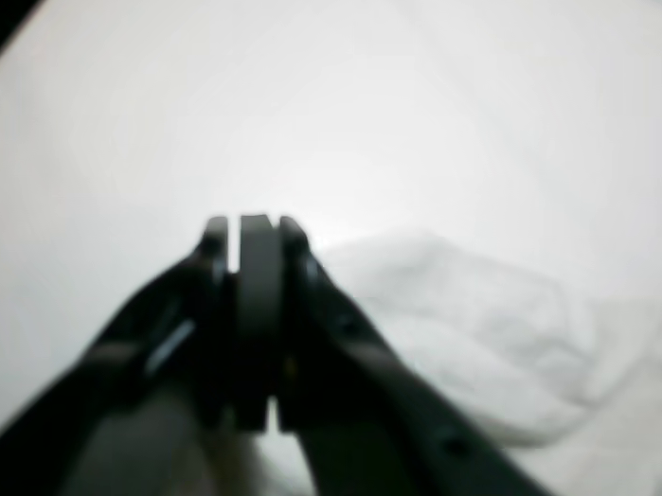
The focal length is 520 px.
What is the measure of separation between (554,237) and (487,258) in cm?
5.4

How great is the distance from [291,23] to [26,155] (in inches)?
8.44

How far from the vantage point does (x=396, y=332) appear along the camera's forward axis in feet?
1.008

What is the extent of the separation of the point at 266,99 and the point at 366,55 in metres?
0.089

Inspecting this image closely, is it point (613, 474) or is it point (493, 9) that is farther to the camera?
point (493, 9)

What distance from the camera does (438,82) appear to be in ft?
1.325

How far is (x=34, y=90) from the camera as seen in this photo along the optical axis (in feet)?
1.037

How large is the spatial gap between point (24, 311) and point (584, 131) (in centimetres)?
40.1

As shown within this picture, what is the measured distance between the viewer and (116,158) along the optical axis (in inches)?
12.21

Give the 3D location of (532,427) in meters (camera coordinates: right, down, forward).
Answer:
(0.110, 0.100, 0.302)

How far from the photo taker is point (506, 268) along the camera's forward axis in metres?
0.345

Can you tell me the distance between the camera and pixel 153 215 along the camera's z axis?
30.0 cm

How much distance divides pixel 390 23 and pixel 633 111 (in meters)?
0.195

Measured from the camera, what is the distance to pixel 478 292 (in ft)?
1.090

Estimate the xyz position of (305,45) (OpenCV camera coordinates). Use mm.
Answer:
(-21, -148, 388)

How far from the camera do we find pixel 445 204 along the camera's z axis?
1.171ft

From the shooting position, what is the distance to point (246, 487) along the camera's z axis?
9.65 inches

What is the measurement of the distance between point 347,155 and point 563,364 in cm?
18.3

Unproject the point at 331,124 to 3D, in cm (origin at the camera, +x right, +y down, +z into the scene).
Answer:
(-0.1, -8.4, 36.4)

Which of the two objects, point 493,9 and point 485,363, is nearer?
point 485,363

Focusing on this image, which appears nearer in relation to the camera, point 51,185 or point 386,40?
point 51,185
